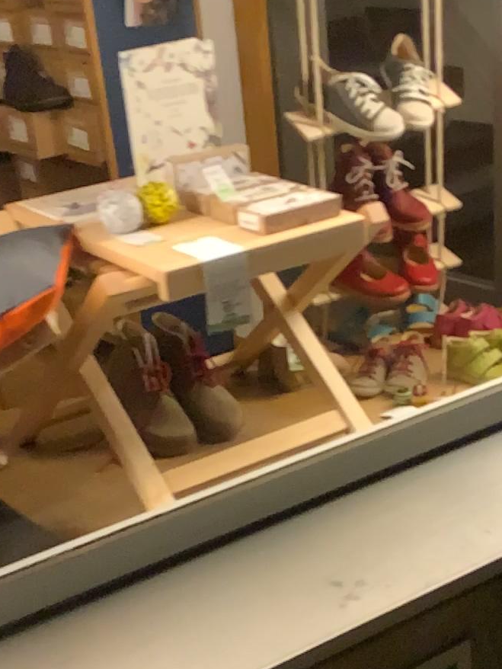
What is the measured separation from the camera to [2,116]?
3561 mm

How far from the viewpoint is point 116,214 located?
183cm

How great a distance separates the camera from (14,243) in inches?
66.6

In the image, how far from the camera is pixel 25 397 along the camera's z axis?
2083 millimetres

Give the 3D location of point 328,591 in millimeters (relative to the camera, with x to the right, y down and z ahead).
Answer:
(103, 341, 1575)

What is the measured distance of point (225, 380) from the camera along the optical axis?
2.28m

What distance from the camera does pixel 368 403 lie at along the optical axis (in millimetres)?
2113

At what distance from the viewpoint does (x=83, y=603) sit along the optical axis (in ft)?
5.28

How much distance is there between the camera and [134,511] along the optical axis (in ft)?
5.73

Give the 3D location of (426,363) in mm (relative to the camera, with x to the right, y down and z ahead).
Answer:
(327, 54, 2252)

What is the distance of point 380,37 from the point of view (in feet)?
9.66

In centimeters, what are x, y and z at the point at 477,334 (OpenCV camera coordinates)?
(44, 0, 233)
